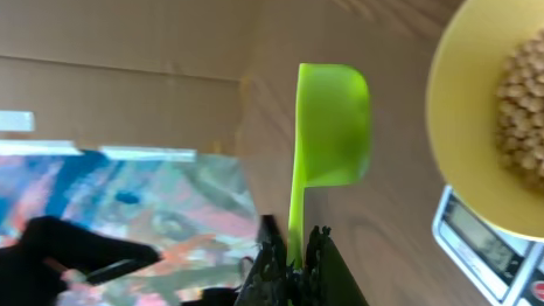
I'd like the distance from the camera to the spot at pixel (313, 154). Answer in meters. About 0.112 meters.
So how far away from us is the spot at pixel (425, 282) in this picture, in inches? Estimated at 12.6 inches.
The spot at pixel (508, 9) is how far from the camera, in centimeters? 17.7 centimeters or so.
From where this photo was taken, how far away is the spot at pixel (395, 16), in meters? 0.374 meters or so.
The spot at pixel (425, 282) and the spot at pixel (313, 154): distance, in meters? About 0.264 meters, straight-line.
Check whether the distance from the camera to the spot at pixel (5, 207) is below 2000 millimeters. Yep
